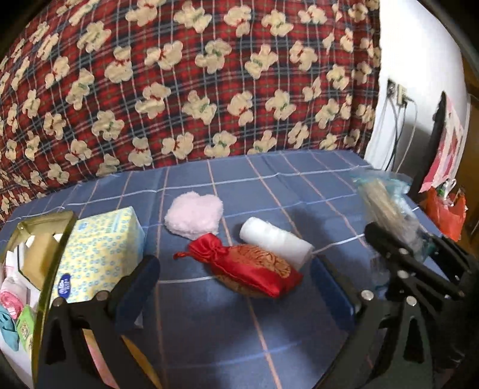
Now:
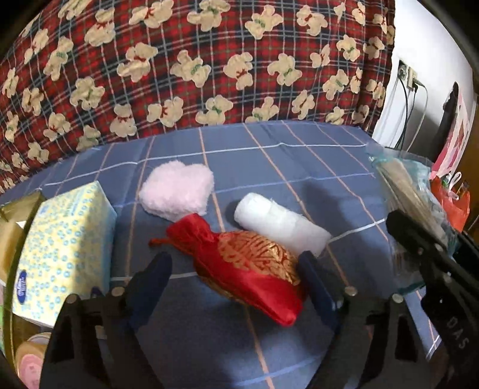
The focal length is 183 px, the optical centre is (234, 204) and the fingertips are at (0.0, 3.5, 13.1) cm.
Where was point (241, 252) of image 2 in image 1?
[244, 256]
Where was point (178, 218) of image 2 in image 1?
[197, 237]
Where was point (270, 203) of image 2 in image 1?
[266, 224]
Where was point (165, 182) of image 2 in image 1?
[185, 209]
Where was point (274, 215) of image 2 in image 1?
[269, 233]
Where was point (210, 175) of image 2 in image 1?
[220, 204]
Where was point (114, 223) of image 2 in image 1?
[143, 239]
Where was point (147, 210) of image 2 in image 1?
[172, 230]
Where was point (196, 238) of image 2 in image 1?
[212, 251]
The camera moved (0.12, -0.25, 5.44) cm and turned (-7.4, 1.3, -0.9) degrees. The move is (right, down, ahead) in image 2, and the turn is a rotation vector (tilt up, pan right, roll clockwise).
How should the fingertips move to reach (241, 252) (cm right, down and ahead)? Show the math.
Same point in image 1: (244, 256)
Lens distortion: too large to triangulate
Estimated depth ~ 10.1 cm
Right of the camera = (x - centre x) * depth / focal length = (241 - 234) * 10.1 / 183 = 0.4 cm
Down from the camera = (y - centre y) * depth / focal length = (252 - 204) * 10.1 / 183 = 2.6 cm
Offset = (right, down, depth) - fingertips = (0.4, 2.6, 10.1) - (0.0, 3.5, 13.1) = (0.4, -0.9, -3.0) cm
Would the fingertips close on that exact spot? maybe
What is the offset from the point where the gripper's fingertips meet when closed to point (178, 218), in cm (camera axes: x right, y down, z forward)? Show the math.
Same point in image 1: (197, 237)
Lens distortion: small
With the camera's turn undone = (197, 237) rotated by (7.4, -1.3, 0.9) degrees = (193, 213)
Shift in x = 193 - 178 = 15 px
Pixels from centre = 193 - 234 = -41 px
Depth = (focal length * move right - pixels from centre * move ahead) / shift = (183 * 0.12 - (-41) * 5.44) / 15 = (21.96 - (-223.04)) / 15 = 245 / 15 = 16.3 cm
Right of the camera = (x - centre x) * depth / focal length = (178 - 234) * 16.3 / 183 = -5.0 cm
Down from the camera = (y - centre y) * depth / focal length = (218 - 204) * 16.3 / 183 = 1.2 cm
Offset = (right, down, depth) - fingertips = (-5.0, 1.2, 16.3) - (0.0, 3.5, 13.1) = (-5.0, -2.3, 3.2) cm
Would the fingertips close on that exact spot? no
